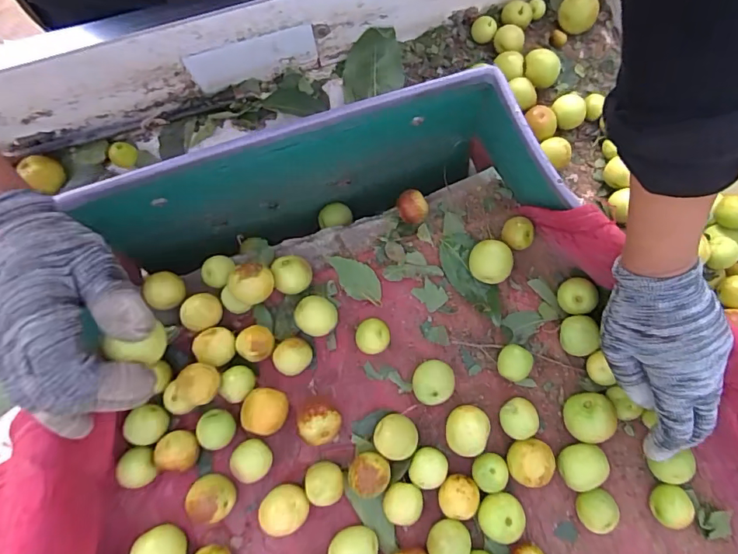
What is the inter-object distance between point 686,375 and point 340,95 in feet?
1.311

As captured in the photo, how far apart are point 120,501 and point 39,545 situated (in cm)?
7.8

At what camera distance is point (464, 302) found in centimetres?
42.7

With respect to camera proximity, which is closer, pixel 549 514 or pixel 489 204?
pixel 549 514

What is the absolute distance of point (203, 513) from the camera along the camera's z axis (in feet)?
1.234

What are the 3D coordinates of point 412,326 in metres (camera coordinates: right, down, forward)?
(0.041, 0.044, 0.428)

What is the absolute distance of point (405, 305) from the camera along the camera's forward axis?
1.419 feet

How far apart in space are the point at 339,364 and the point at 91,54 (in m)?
0.327

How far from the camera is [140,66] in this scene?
0.424 metres

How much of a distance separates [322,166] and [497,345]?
0.238m

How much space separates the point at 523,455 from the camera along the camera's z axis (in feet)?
1.219

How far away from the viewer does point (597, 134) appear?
1.494ft

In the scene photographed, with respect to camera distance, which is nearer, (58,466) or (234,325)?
(58,466)

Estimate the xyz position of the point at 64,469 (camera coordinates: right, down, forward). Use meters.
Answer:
(-0.204, 0.130, 0.350)

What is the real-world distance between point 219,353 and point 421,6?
1.236 feet

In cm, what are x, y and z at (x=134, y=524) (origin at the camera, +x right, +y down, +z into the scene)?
(-18.3, 19.6, 40.5)

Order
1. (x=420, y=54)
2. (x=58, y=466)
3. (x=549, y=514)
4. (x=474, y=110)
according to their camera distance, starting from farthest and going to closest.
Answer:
(x=420, y=54), (x=474, y=110), (x=549, y=514), (x=58, y=466)

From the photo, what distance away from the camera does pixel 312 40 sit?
453 mm

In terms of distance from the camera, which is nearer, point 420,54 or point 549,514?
point 549,514

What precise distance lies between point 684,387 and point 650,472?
0.134 m

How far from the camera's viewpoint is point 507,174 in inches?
17.30

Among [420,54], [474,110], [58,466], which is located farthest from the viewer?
[420,54]

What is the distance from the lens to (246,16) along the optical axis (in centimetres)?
40.0
